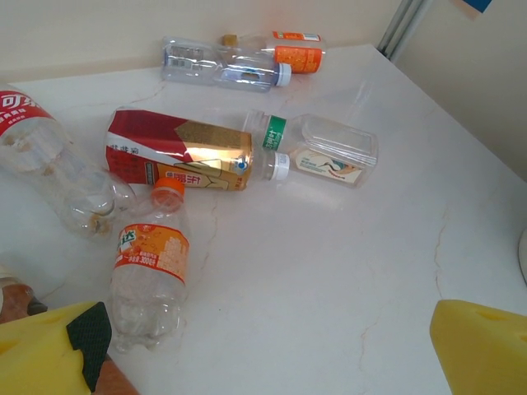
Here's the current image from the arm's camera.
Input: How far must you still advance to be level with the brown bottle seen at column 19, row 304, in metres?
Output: 0.096 metres
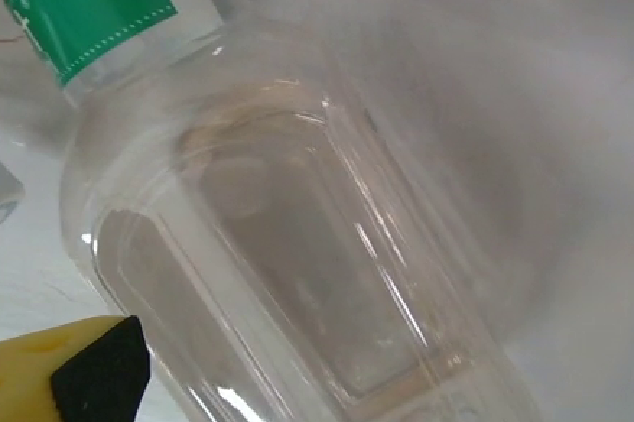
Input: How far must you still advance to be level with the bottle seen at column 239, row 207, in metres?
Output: 0.056 metres
